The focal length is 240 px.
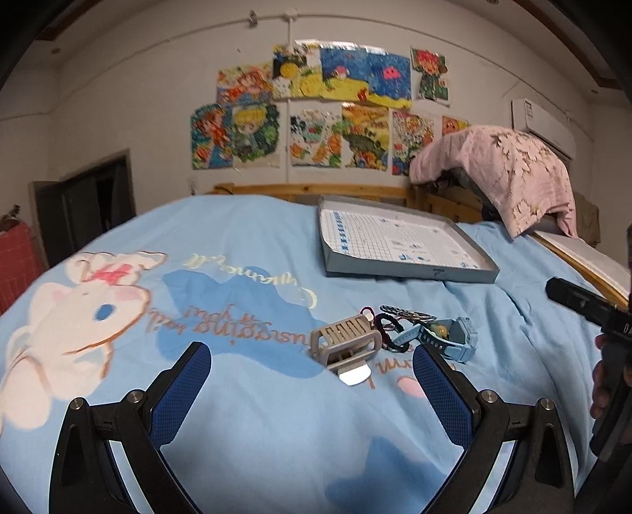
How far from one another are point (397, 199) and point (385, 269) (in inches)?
39.38

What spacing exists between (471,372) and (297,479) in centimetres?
19.6

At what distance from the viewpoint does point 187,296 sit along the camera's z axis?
0.23 meters

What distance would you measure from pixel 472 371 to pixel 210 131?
1.40 m

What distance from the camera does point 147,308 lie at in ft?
0.64

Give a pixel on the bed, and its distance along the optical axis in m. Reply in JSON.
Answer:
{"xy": [257, 415], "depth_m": 0.146}

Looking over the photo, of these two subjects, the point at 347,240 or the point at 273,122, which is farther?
the point at 273,122

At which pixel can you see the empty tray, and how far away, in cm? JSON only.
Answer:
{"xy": [399, 247], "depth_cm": 43.6}

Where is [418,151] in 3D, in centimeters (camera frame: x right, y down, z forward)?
(57.6, -67.9, 111.4)

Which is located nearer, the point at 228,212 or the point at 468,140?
the point at 228,212

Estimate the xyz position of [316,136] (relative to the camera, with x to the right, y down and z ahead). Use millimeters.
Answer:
(19, -705, 1088)

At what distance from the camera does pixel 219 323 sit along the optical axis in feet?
0.71

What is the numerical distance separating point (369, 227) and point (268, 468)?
44.2cm

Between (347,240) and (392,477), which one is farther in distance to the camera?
(347,240)

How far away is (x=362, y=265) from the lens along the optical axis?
1.130 feet

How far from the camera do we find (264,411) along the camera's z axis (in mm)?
150

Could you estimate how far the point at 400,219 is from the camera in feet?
1.80

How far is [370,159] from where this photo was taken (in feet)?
3.76

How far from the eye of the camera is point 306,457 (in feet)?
0.42
